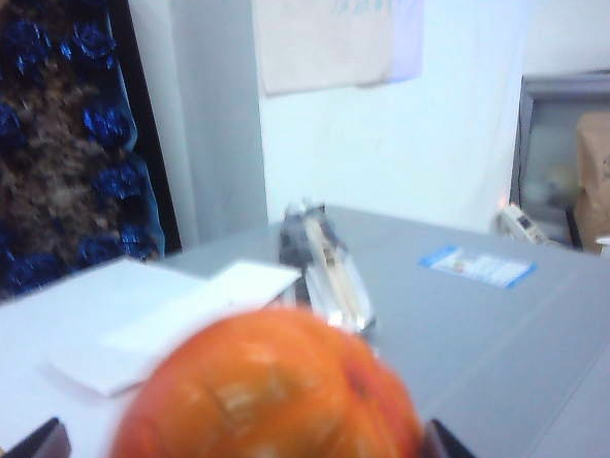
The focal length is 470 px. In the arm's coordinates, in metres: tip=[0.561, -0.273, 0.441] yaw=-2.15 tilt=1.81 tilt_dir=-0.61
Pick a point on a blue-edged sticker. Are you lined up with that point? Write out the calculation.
Blue-edged sticker: pixel (487, 268)
Where the gripper would land, going straight down: (242, 425)
Error right in the image: about 0.138 m
Error up in the image: about 0.223 m
Image right, in the arm's axes = (cos(yaw), sin(yaw)) = (cos(-2.15), sin(-2.15)) = (-0.547, -0.837)
Image up, in the arm's axes = (-sin(yaw), cos(yaw)) = (0.837, -0.547)
Move = error right * image right + error up * image up = 0.138 * (-0.547, -0.837) + 0.223 * (0.837, -0.547) = (0.111, -0.237) m
Goal = tip + move = (0.561, -0.273) + (0.111, -0.237) = (0.672, -0.510) m
Distance to move = sqrt(0.111^2 + (-0.237)^2) = 0.262 m
Lined up (within 0.02 m)? 0.262 >= 0.02, so no
